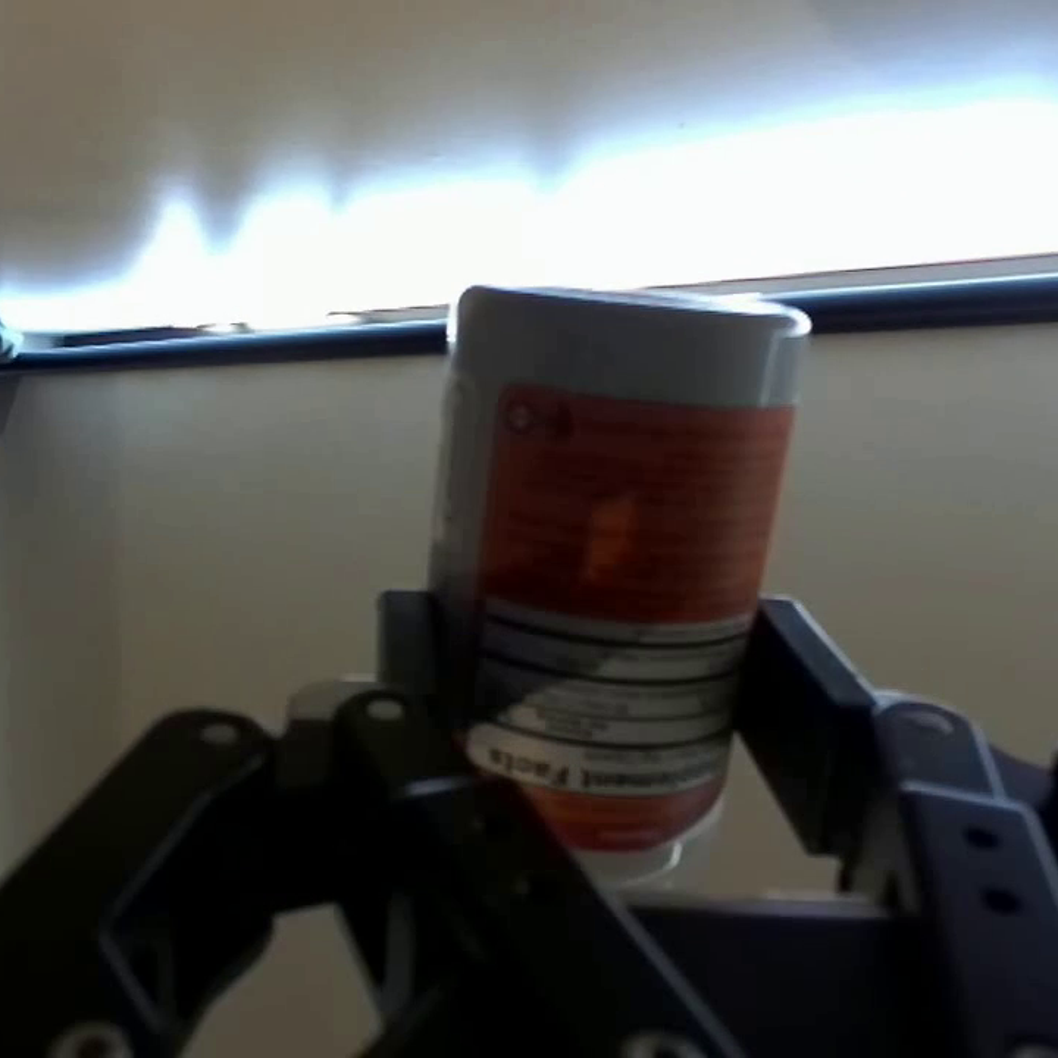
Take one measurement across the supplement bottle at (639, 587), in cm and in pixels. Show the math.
Real span ≈ 4.5 cm
Endpoints: (430, 569), (758, 598)
Span in the image = √((758 − 430)² + (598 − 569)²) = 329 px
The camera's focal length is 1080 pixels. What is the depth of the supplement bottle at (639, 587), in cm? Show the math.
Distance from the camera = focal length × real span ÷ span in the image = 1080 × 4.5 ÷ 329 = 14.8 cm
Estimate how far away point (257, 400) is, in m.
0.692
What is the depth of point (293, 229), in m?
0.504
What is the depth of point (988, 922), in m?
0.085
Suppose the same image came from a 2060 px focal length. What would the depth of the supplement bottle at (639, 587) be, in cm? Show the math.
Distance from the camera = focal length × real span ÷ span in the image = 2060 × 4.5 ÷ 329 = 28.2 cm
